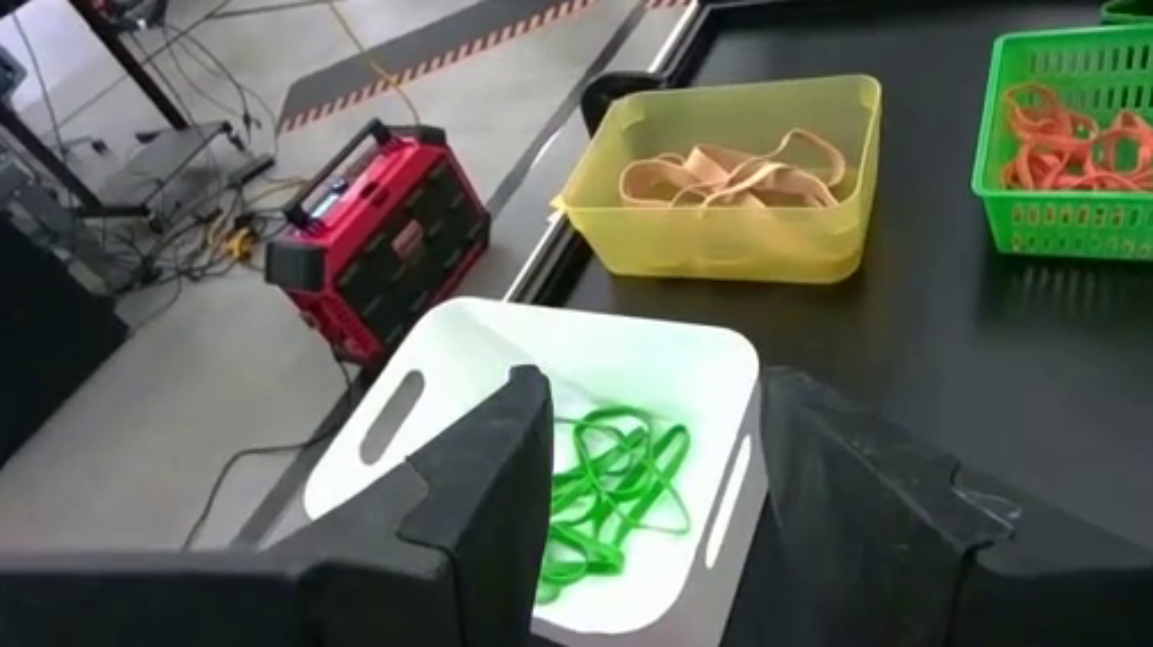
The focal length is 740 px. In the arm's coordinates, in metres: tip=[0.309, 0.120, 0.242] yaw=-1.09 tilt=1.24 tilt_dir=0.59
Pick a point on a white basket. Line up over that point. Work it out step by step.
White basket: at (643, 618)
Where the gripper would land: below the image
Offset right in the image ≈ -0.049 m
Offset up in the image ≈ 0.047 m
Image right, in the arm's axes = (cos(yaw), sin(yaw)) = (cos(-1.09), sin(-1.09)) = (0.462, -0.887)
Image up, in the arm's axes = (-sin(yaw), cos(yaw)) = (0.887, 0.462)
Move = offset right × image right + offset up × image up = -0.049 × (0.462, -0.887) + 0.047 × (0.887, 0.462) = (0.019, 0.065) m
Goal = tip + move = (0.309, 0.120) + (0.019, 0.065) = (0.328, 0.185) m
Length of the move = √(0.019² + 0.065²) = 0.068 m
Lined up already (within 0.02 m)? 0.068 ≥ 0.02, so no
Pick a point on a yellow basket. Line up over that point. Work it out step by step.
Yellow basket: at (705, 242)
Where the gripper would land: below the image
Offset right in the image ≈ -0.006 m
Offset up in the image ≈ 0.284 m
Image right, in the arm's axes = (cos(yaw), sin(yaw)) = (cos(-1.09), sin(-1.09)) = (0.462, -0.887)
Image up, in the arm's axes = (-sin(yaw), cos(yaw)) = (0.887, 0.462)
Move = offset right × image right + offset up × image up = -0.006 × (0.462, -0.887) + 0.284 × (0.887, 0.462) = (0.249, 0.137) m
Goal = tip + move = (0.309, 0.120) + (0.249, 0.137) = (0.558, 0.257) m
Length of the move = √(0.249² + 0.137²) = 0.284 m
Lined up already (within 0.02 m)? 0.284 ≥ 0.02, so no
